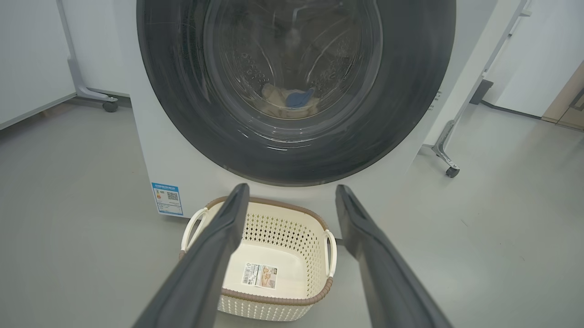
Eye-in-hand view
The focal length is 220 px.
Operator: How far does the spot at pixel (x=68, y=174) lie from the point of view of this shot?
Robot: I'd estimate 28.2 inches.
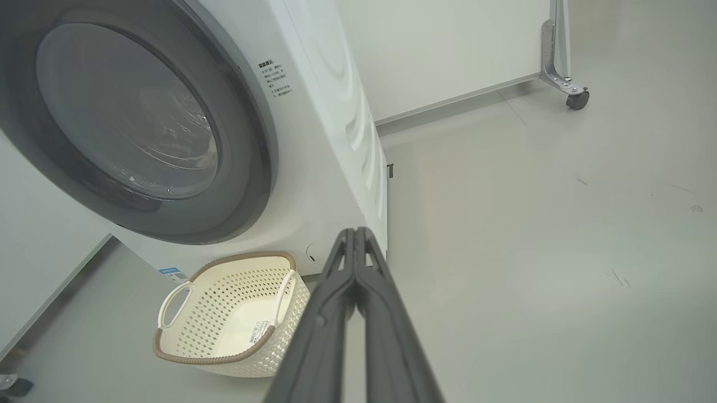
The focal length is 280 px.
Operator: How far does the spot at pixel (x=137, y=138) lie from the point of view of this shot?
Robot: I'd estimate 21.3 inches.
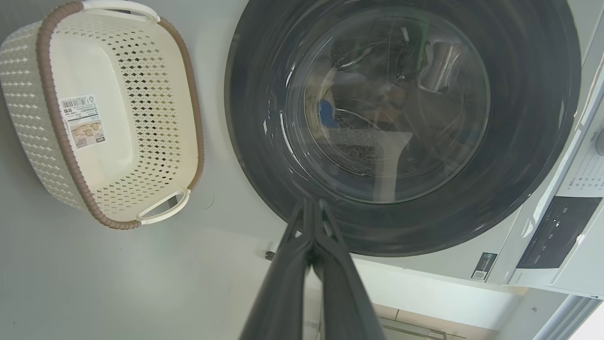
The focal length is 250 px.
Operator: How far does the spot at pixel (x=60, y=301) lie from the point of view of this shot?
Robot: I'd estimate 16.6 inches.
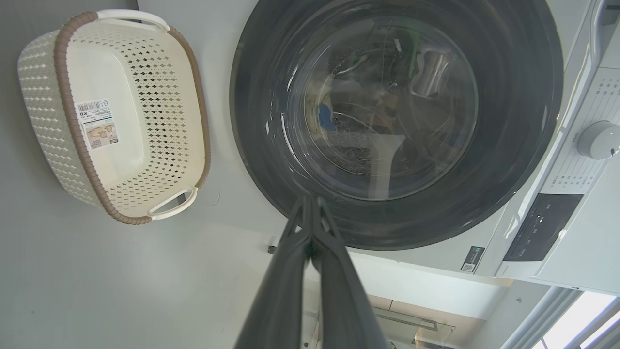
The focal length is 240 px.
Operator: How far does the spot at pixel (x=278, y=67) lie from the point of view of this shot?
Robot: I'd estimate 14.9 inches.
